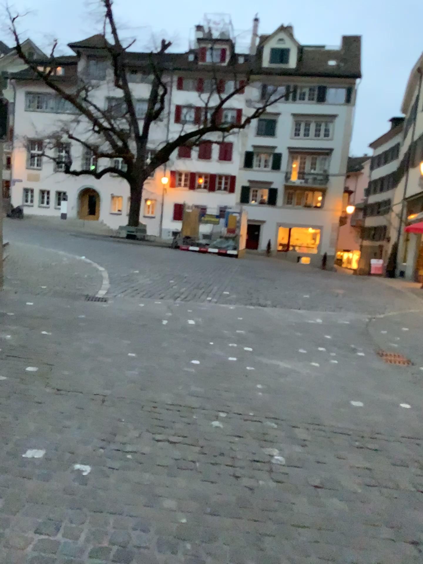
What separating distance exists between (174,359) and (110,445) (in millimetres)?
1991

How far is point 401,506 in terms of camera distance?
8.22 ft

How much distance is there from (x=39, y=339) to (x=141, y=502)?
2.98 meters

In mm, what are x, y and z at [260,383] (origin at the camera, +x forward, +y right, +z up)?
(4371, 466, -1016)

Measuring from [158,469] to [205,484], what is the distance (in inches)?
11.0

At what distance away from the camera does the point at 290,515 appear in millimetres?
2299

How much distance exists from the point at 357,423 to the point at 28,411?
2.47 meters

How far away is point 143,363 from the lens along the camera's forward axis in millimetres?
4500

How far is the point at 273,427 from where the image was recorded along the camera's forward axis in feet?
11.1

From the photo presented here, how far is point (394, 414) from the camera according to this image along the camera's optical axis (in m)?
3.98

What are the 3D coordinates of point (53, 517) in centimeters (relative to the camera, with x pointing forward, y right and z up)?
(205, -70, -107)

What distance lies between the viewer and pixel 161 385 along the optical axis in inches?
156

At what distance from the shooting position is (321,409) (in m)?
3.87

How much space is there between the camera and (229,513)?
2.26 meters

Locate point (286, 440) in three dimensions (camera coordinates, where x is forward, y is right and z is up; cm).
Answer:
(318, 52, -113)

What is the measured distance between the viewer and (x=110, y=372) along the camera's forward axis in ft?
13.5
